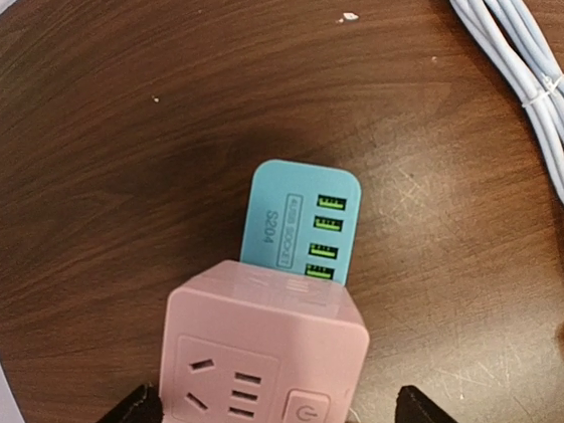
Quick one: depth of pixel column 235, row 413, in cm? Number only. 9.0
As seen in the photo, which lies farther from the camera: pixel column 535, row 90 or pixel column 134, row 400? pixel column 535, row 90
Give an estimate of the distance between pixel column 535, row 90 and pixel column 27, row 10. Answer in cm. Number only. 39.9
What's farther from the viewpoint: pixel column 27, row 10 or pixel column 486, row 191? pixel column 27, row 10
